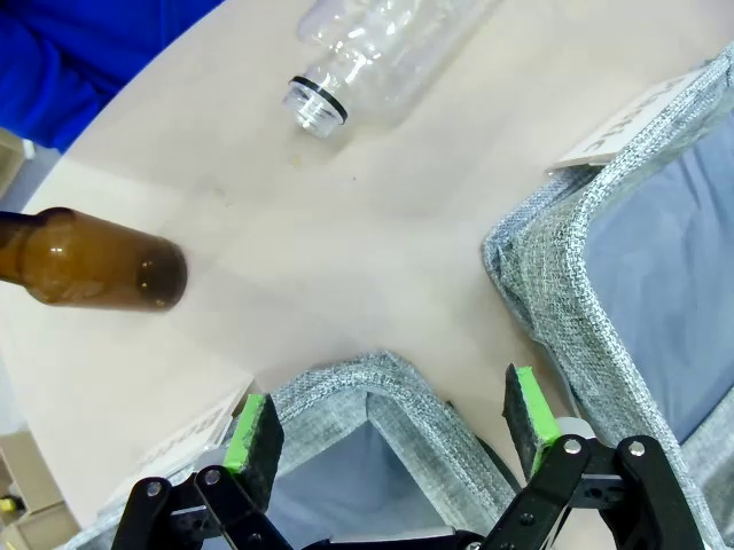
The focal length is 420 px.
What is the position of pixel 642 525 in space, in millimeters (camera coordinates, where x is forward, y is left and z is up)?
(66, -61, -55)

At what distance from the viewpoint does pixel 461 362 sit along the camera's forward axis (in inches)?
9.54

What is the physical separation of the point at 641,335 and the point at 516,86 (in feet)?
0.606

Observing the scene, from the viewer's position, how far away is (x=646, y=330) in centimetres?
21.7

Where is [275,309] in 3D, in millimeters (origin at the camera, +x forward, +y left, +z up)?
(263, 59, -19)

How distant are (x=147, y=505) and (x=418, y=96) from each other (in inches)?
10.68

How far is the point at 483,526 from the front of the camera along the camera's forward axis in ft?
0.720

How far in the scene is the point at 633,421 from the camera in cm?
13.0

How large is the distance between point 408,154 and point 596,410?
188 millimetres

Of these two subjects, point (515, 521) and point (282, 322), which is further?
point (282, 322)

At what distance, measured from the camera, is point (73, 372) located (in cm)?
28.5

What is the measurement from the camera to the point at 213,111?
287 mm

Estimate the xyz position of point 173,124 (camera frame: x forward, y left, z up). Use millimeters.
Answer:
(292, 156, 126)

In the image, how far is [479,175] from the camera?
251 millimetres

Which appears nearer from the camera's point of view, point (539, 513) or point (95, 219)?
point (539, 513)

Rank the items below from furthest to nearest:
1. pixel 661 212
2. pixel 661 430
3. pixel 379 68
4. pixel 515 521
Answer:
pixel 379 68 → pixel 661 212 → pixel 661 430 → pixel 515 521

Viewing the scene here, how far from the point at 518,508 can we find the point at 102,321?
322 millimetres

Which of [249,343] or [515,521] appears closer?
[515,521]

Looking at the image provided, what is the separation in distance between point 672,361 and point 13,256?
14.78 inches

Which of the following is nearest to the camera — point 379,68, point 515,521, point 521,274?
point 515,521

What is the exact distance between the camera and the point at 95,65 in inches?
12.27

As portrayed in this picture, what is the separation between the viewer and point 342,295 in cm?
25.7

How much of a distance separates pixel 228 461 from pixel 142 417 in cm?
22.4
